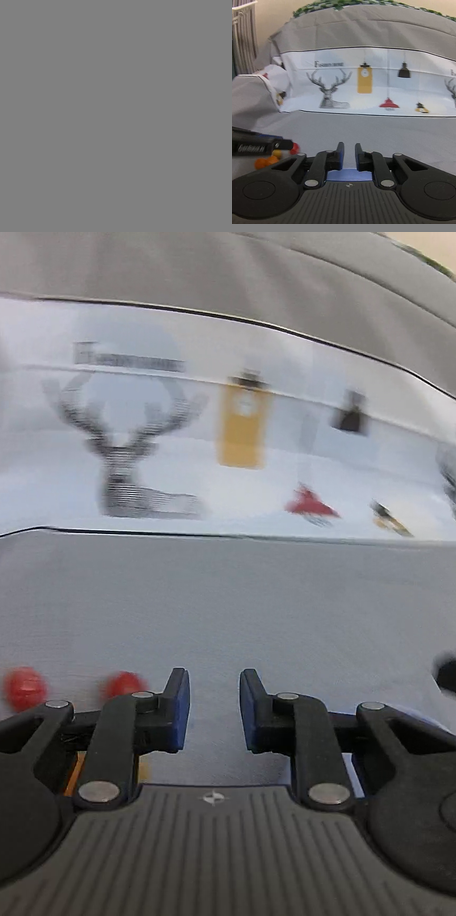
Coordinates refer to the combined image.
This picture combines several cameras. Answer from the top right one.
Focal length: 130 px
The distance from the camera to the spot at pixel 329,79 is 54.1 centimeters.
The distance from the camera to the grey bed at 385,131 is 36.7 centimeters.
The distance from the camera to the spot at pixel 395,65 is 47.1 centimeters.
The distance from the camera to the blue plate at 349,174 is 23.9 centimeters.
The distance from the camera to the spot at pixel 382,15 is 41.4 centimeters.
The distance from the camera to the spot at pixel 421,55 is 42.5 centimeters.
